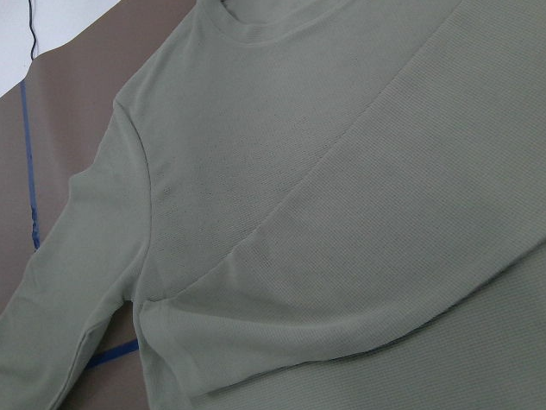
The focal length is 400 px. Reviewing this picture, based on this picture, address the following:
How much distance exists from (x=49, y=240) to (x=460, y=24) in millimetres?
465

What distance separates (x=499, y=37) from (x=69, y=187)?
0.45m

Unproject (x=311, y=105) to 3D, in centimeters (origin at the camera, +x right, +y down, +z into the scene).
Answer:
(3.4, -8.6, 34.4)

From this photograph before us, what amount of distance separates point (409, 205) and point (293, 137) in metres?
0.12

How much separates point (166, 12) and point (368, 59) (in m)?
0.26

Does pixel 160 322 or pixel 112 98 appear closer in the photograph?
pixel 160 322

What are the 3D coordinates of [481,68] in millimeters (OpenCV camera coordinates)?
(151, -98, 286)

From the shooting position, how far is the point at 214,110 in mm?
391

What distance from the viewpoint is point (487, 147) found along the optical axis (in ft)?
0.90

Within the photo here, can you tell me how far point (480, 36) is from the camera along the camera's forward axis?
29.1 cm

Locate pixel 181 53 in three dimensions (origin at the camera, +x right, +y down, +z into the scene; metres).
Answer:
(-0.098, -0.162, 0.429)

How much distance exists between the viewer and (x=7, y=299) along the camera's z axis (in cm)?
47.7

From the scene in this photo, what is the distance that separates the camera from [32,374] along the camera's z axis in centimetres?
43.1

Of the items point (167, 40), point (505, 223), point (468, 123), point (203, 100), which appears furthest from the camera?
point (167, 40)

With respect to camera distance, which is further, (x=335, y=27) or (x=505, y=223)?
(x=335, y=27)

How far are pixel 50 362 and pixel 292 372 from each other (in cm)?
28.0

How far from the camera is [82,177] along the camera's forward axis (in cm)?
45.9

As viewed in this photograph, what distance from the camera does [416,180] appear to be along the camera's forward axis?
0.29m

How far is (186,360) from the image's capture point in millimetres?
334

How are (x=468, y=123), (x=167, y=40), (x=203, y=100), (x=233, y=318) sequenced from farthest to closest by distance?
(x=167, y=40)
(x=203, y=100)
(x=233, y=318)
(x=468, y=123)

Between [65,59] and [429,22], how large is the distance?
449 millimetres

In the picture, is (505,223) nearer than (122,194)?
Yes

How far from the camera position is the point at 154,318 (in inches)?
13.82
